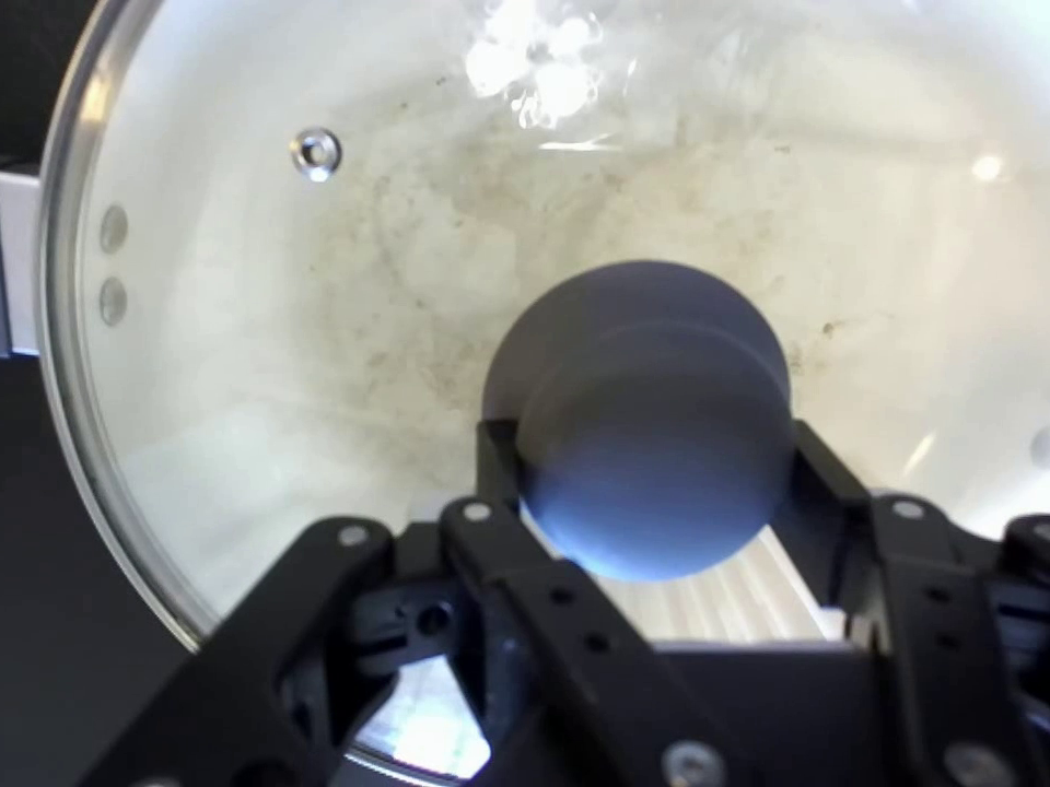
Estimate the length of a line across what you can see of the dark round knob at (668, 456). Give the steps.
Actual span ≈ 6.2 cm
Opposite edges: (579, 275), (721, 562)
Apparent span = √((721 − 579)² + (562 − 275)²) = 320 px
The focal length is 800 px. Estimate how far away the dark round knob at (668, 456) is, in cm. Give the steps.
Depth = focal length × actual span ÷ apparent span = 800 × 6.2 ÷ 320 = 15.5 cm
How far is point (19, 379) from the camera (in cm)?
26.3
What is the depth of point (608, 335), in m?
0.148
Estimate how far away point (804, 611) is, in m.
0.268
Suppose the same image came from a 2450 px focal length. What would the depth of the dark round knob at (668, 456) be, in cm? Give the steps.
Depth = focal length × actual span ÷ apparent span = 2450 × 6.2 ÷ 320 = 47.5 cm
